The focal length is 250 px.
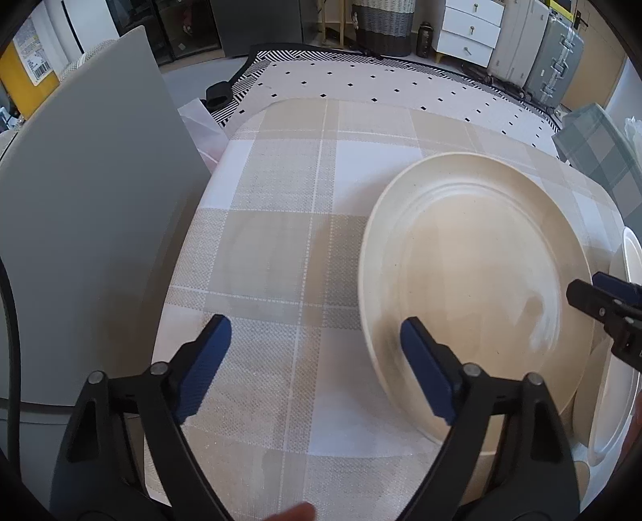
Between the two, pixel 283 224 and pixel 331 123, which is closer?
pixel 283 224

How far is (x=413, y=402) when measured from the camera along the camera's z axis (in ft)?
0.34

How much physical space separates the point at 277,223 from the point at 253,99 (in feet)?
3.62

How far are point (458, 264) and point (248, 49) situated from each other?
179.9 centimetres

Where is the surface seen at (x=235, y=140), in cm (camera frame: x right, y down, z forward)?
(-8.0, -10.8, 22.2)

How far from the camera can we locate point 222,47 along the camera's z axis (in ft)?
3.88

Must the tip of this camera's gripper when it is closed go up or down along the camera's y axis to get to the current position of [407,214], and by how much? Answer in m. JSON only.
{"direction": "up", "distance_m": 0.060}

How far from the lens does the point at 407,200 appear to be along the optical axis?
0.17 meters

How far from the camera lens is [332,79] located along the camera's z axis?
3.449 feet

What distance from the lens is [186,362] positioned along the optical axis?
7.3 centimetres

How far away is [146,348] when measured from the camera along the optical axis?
358mm

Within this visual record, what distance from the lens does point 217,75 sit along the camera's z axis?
4.441 feet

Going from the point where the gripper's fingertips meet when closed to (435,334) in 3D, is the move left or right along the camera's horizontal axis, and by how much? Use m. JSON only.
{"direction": "right", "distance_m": 0.076}

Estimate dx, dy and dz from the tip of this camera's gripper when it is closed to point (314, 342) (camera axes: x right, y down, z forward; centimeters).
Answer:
(0.0, 2.2, 1.0)

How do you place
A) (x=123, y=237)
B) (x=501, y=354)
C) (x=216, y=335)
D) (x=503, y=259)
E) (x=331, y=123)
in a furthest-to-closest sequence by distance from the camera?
(x=123, y=237)
(x=331, y=123)
(x=503, y=259)
(x=501, y=354)
(x=216, y=335)

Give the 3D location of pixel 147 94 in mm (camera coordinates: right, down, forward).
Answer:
(-270, -248, 267)

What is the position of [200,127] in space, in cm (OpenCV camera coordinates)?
(-37.5, -39.3, 66.6)

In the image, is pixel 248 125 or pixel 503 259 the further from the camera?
pixel 248 125

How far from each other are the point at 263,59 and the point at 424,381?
1.78 metres

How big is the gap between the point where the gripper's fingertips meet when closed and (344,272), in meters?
0.04

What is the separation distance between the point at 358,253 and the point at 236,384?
11.7 centimetres

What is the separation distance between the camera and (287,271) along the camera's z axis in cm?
16.0

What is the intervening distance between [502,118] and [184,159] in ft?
5.05

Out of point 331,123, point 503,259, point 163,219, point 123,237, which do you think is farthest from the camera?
point 163,219

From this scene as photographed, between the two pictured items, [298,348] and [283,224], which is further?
[283,224]

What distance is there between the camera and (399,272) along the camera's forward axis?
0.508 ft

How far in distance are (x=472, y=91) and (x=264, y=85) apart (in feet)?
4.04
